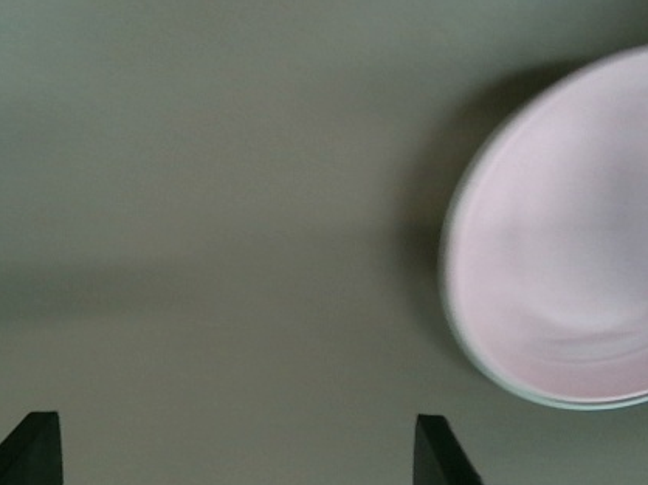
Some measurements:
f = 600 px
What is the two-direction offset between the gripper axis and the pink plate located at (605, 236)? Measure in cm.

Right: 19.7 cm, then up: 4.0 cm.

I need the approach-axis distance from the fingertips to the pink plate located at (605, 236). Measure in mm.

177 mm.

